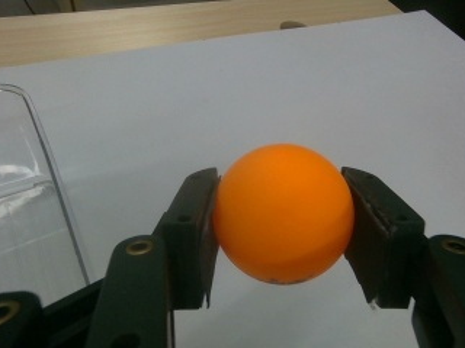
I want to know how far the orange ball is from the camera. I need it in inches. Digits only. Answer: 2.7
Planning a pinch grasp on the orange ball: how wide is it? I need it in inches. Digits only. Answer: 1.3
